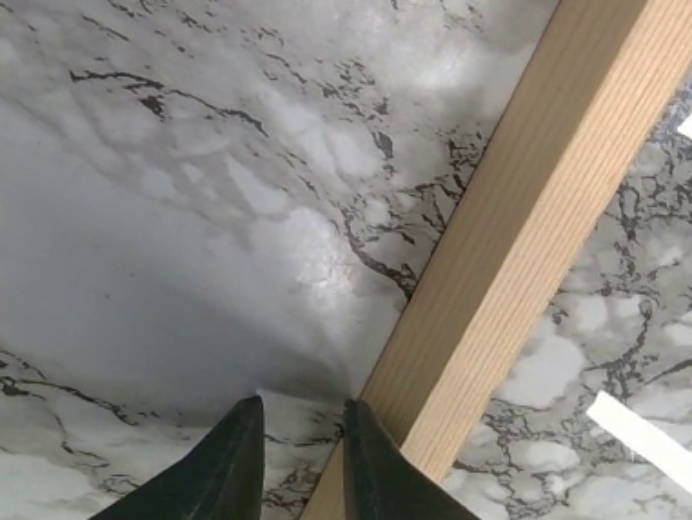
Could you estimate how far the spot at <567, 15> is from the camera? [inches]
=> 4.9in
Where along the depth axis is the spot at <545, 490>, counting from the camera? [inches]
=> 7.8in
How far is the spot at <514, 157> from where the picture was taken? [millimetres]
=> 129mm
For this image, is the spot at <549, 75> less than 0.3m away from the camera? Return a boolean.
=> true
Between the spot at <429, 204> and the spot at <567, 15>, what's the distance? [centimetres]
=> 4.0cm
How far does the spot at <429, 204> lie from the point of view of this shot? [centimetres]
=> 13.9cm
